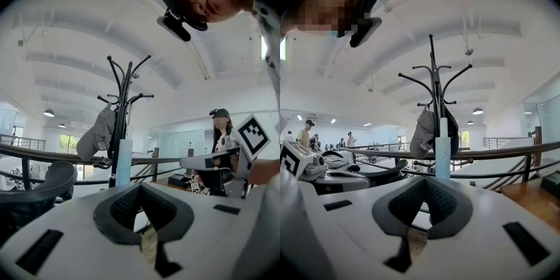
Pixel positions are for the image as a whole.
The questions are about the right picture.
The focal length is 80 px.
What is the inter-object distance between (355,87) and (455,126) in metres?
4.258

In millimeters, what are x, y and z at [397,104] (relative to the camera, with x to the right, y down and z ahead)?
(-1388, -2216, 4813)

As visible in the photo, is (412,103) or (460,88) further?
(412,103)

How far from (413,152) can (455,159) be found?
43.9 cm

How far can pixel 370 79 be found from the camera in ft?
8.116

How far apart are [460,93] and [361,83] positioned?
456.8cm

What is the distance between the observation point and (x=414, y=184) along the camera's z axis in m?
0.089

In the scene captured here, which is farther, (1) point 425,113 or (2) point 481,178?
(2) point 481,178

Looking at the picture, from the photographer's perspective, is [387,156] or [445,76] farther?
[445,76]

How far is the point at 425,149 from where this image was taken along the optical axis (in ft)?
1.342

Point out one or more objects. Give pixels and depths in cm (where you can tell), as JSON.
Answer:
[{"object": "grey baseball cap", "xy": [422, 135], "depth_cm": 38.2}, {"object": "brown wooden desk", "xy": [538, 199]}, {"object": "pale blue folded umbrella", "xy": [442, 151], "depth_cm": 30.9}, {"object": "dark curved metal railing", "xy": [505, 153]}]

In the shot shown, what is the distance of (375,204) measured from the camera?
45mm

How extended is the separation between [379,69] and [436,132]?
10.981 ft

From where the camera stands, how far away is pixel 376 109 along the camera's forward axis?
4.242 meters

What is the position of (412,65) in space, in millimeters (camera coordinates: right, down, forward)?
(-281, -2552, 2243)

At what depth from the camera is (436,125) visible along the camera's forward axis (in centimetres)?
39.2

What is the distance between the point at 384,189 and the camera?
6.9 cm

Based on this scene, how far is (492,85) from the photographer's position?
8.476 feet
